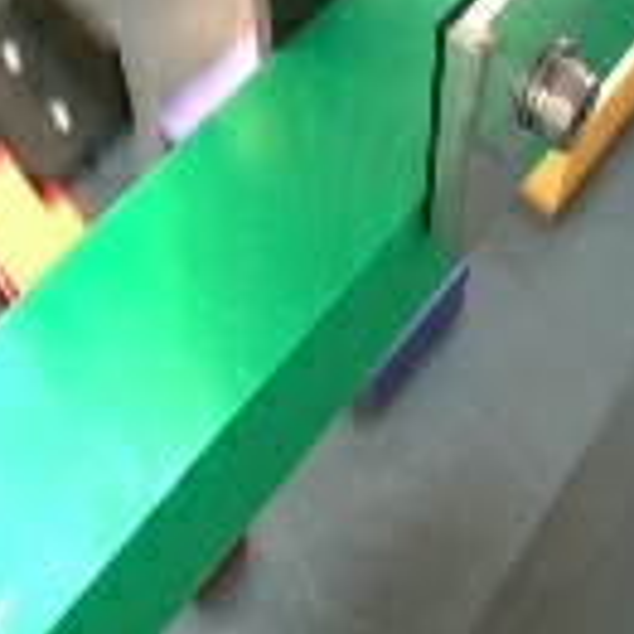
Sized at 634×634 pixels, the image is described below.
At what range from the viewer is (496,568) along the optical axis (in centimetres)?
32.6

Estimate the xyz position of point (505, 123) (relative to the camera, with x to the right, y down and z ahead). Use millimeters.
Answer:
(29, -22, 113)

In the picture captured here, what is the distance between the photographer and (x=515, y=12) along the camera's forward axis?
10.7 centimetres

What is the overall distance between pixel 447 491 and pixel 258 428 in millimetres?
234

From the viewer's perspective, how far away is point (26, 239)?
0.318 m

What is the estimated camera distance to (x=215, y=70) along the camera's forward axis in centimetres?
40.6

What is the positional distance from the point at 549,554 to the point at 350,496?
8.8 centimetres

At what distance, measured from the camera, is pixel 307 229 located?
0.421ft

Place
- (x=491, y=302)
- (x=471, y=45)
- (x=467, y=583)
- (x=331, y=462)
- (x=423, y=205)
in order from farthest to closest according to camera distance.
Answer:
(x=491, y=302)
(x=331, y=462)
(x=467, y=583)
(x=423, y=205)
(x=471, y=45)

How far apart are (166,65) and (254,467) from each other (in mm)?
360

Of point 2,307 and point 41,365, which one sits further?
point 2,307

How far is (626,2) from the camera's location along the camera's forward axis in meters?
0.162

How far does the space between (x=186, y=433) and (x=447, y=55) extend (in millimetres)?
57

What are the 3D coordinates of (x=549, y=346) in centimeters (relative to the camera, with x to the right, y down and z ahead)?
(11.5, 1.1, 37.0)

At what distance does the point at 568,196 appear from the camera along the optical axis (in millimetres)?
403

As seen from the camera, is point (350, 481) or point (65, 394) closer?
point (65, 394)

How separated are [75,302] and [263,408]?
34 mm

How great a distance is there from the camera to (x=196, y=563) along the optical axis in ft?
0.413

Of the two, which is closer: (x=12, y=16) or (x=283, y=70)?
(x=283, y=70)

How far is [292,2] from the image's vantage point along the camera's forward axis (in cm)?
14.3

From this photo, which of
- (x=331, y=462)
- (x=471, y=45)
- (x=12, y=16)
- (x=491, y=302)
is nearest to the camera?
(x=471, y=45)

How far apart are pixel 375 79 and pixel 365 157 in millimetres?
14

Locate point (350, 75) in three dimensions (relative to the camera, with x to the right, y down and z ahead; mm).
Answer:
(6, -34, 142)
